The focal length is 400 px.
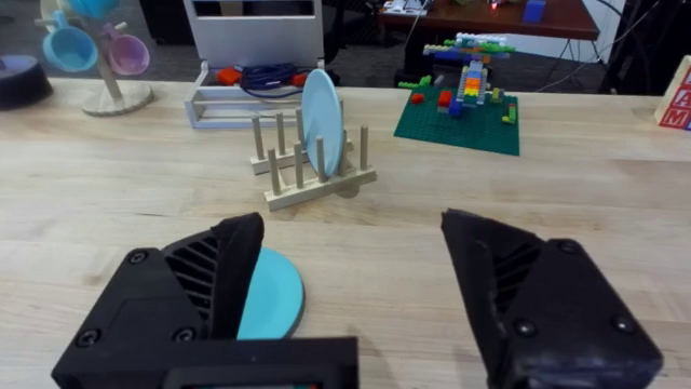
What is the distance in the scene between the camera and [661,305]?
0.328 m

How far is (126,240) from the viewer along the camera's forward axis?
38.6 cm

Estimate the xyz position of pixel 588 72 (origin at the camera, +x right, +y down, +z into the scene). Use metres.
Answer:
(1.598, -0.777, 2.642)

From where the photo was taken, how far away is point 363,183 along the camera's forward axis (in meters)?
0.450

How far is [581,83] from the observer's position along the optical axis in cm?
252.9

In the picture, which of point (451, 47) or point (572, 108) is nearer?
point (451, 47)

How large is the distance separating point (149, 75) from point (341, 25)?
1.570 meters

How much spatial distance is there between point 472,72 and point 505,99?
123 millimetres

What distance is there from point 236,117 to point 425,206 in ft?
0.968

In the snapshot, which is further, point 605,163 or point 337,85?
point 337,85

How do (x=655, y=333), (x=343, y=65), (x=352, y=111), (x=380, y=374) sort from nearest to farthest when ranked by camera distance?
(x=380, y=374)
(x=655, y=333)
(x=352, y=111)
(x=343, y=65)

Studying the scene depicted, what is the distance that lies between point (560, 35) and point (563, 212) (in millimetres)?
1008

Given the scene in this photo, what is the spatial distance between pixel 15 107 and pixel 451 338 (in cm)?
68.6

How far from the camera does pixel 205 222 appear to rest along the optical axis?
40.5cm

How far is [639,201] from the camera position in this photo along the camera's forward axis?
1.404 feet

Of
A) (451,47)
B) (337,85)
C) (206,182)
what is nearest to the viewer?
(206,182)

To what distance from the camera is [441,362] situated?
0.292 meters

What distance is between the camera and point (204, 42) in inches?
22.37

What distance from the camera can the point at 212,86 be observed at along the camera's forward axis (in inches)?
21.55

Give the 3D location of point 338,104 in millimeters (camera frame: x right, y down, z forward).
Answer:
(-12, -82, 384)

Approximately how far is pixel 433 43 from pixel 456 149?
1034mm

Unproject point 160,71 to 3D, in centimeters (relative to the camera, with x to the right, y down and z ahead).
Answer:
(-134.5, -82.9, 279.3)

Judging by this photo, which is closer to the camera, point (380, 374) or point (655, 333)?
point (380, 374)
